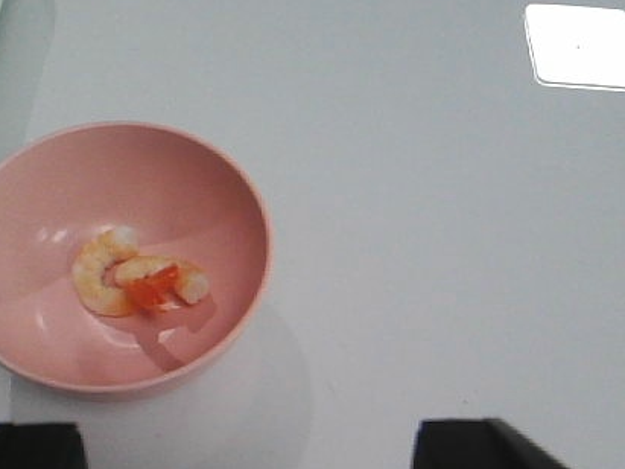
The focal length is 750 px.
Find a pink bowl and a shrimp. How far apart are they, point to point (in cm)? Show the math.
Pink bowl: at (151, 178), depth ≈ 35.8 cm
Shrimp: at (117, 245), depth ≈ 35.7 cm
Offset in the image plane ≈ 3.6 cm
Depth offset = 35.8 − 35.7 = 0.1 cm
Distance = √(offset in the image plane² + depth offset²) = √(3.6² + 0.1²) = 3.6 cm
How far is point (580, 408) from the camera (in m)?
0.343
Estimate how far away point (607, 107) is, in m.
0.441
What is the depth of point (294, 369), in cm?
34.9
